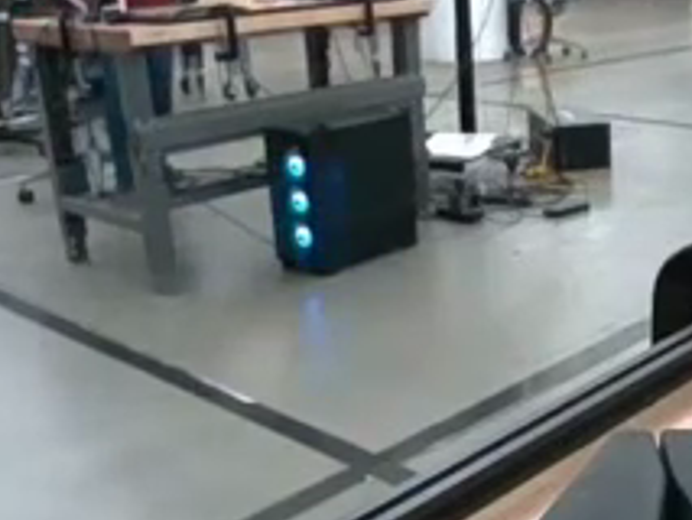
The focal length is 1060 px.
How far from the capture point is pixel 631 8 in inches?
205.13

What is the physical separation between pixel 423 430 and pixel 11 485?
93.7 cm

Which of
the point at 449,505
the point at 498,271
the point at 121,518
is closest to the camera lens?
the point at 449,505

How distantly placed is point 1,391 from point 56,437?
39.4cm

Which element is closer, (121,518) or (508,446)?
(508,446)

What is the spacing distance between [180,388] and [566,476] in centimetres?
253.4

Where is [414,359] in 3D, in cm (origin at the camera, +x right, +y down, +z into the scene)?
(19.5, 27.5, 292.5)

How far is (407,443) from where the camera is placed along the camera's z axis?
2.468 m

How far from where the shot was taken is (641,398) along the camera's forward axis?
55.3 centimetres

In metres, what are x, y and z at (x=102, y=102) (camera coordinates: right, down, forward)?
(-0.805, -0.534, 3.881)

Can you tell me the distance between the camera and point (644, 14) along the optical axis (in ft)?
16.899

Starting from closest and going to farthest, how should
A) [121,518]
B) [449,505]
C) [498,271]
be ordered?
1. [449,505]
2. [121,518]
3. [498,271]

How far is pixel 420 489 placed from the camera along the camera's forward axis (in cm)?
47.6

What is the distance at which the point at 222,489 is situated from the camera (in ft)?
7.852

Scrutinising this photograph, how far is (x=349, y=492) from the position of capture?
2.304m

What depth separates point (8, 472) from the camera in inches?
103.66

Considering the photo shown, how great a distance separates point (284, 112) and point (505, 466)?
3.275m

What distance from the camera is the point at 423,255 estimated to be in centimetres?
376.2

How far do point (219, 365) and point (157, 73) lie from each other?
1.107 m

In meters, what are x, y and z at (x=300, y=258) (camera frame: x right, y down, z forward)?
(-0.141, -0.002, 3.799)

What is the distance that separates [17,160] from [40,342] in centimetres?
237.9

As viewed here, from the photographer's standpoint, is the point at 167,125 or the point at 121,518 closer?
the point at 121,518

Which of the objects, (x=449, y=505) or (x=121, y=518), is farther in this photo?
(x=121, y=518)
